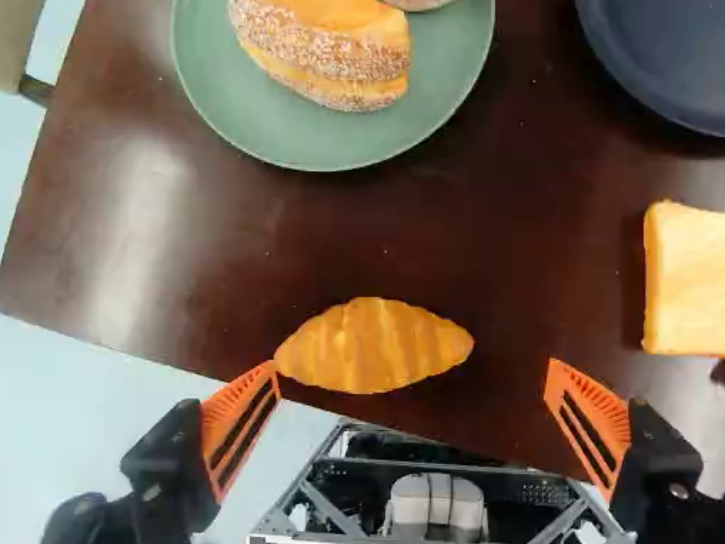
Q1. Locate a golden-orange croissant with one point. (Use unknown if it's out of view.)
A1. (x=373, y=347)

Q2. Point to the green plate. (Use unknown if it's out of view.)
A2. (x=334, y=136)

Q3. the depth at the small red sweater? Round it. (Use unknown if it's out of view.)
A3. unknown

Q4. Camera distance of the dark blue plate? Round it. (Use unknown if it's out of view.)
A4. 24 cm

